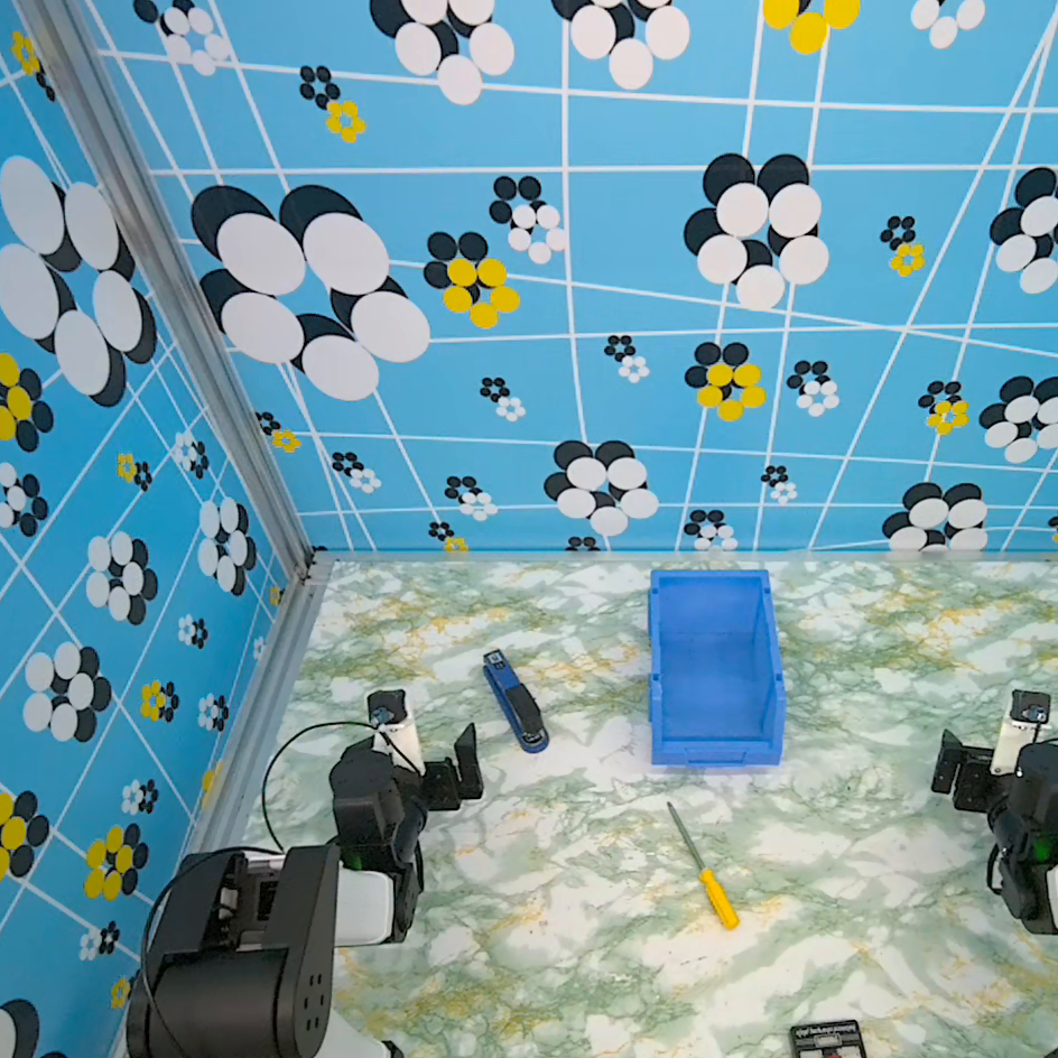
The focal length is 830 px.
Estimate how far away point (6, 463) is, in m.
0.706
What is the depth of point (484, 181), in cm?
85.9
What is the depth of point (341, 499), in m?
1.193
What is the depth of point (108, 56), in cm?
77.4
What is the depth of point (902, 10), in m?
0.754
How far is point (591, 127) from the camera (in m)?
0.826
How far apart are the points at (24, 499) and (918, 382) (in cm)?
96.6
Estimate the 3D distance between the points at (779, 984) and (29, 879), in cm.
71.2
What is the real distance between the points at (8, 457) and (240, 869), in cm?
45.7
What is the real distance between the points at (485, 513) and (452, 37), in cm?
59.2
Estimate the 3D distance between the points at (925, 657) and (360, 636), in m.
0.768
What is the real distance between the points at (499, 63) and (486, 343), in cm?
29.6
